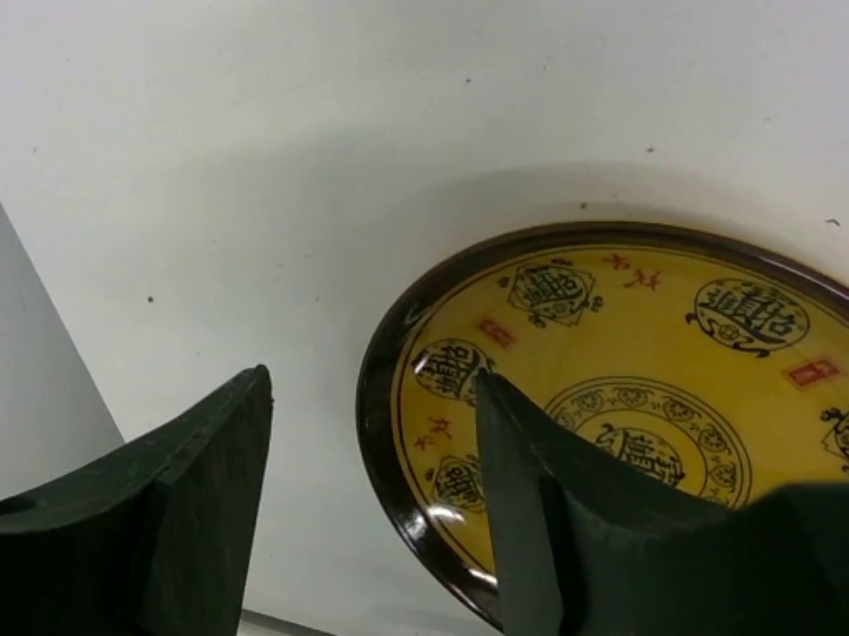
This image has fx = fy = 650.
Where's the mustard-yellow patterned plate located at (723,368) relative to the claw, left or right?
right
